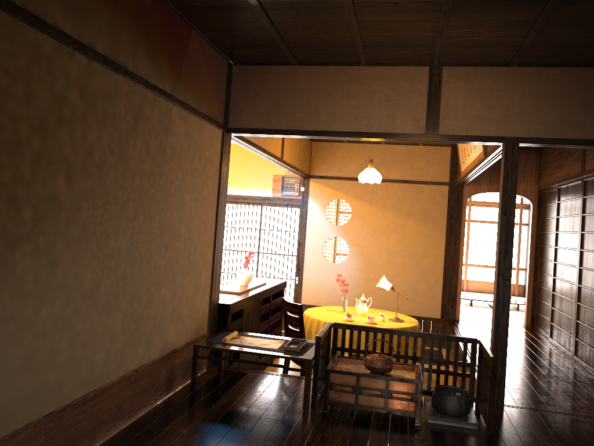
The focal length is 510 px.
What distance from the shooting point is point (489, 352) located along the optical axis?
3449mm

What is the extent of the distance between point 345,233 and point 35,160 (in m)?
6.20

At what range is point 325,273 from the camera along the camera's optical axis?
8.11 meters

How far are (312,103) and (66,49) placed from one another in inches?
89.4

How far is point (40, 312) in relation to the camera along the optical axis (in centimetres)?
229

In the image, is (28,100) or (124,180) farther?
(124,180)

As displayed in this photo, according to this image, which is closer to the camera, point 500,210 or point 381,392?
point 381,392

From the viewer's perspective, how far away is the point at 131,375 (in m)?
3.09

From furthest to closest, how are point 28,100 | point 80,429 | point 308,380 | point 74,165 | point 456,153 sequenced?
point 456,153, point 308,380, point 80,429, point 74,165, point 28,100

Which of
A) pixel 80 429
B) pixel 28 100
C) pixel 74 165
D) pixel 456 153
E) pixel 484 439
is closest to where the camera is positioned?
pixel 28 100

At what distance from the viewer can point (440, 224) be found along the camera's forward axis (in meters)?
7.78

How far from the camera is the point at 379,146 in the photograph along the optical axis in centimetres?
802

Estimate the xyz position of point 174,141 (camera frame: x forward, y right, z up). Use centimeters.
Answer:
(348, -83, 45)

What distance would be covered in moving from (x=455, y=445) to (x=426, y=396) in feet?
2.91

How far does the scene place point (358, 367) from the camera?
3773 mm

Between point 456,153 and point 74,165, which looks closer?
point 74,165

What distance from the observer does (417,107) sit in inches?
162

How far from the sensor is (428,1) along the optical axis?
117 inches

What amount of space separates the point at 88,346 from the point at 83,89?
1296 mm

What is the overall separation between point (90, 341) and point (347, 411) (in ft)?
5.98

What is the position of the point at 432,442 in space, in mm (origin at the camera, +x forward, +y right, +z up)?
(3130, 824, -1427)

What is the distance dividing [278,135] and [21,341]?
8.76 feet

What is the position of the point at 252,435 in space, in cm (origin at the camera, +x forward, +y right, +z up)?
(305, -26, -135)
